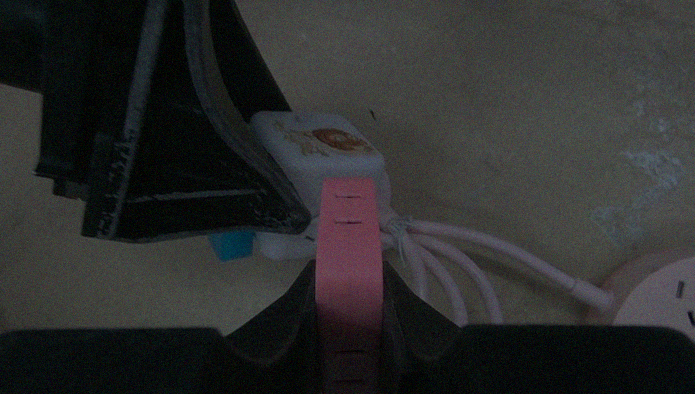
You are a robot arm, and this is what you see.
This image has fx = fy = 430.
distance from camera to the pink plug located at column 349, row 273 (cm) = 10
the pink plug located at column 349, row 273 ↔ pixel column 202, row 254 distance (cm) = 22
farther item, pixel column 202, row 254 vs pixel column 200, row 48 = pixel column 202, row 254
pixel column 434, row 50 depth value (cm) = 27
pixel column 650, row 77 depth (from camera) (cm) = 23
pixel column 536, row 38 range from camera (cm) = 25
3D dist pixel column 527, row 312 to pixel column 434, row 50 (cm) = 17
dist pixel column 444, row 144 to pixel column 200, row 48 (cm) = 18
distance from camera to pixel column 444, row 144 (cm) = 26
